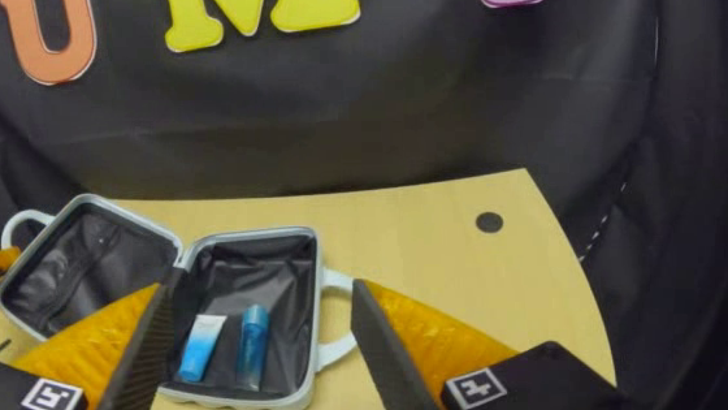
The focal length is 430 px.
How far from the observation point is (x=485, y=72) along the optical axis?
73.7 centimetres

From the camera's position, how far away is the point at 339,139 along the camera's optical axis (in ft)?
2.701

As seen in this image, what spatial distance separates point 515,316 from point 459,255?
16.8cm

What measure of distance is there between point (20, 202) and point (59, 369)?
4.081ft

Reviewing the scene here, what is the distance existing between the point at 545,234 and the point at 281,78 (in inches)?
22.95

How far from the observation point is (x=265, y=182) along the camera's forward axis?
2.909 feet

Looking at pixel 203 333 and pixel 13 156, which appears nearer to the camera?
pixel 203 333

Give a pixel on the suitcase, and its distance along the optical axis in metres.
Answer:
(258, 294), 0.640 metres

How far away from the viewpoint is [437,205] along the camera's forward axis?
32.99 inches

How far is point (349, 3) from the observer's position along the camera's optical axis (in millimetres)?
651

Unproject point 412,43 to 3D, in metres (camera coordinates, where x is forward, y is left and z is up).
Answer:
(0.696, -0.098, 0.312)

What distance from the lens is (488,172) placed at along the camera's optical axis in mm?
885

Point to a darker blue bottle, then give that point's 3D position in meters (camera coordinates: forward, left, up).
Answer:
[250, 346], at (0.538, 0.141, -0.222)

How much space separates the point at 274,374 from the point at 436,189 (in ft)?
1.726

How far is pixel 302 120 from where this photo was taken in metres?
0.790

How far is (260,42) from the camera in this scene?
69.3 cm

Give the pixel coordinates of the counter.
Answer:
[440, 254]

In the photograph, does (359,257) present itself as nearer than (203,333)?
No

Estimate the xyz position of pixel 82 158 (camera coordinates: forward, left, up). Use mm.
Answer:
(850, 664, 114)

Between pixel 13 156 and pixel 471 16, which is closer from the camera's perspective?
pixel 471 16
